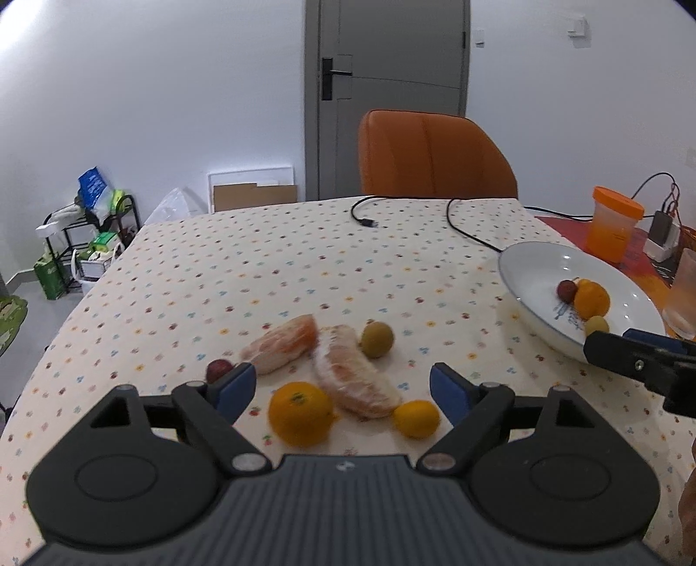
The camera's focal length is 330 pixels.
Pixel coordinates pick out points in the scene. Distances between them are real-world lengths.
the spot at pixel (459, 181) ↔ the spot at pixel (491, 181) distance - 91 millimetres
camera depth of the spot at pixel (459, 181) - 732 millimetres
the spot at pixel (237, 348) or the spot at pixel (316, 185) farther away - the spot at pixel (316, 185)
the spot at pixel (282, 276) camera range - 336 millimetres
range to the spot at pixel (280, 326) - 272 millimetres
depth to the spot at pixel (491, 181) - 730 millimetres
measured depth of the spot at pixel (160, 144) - 1393 millimetres
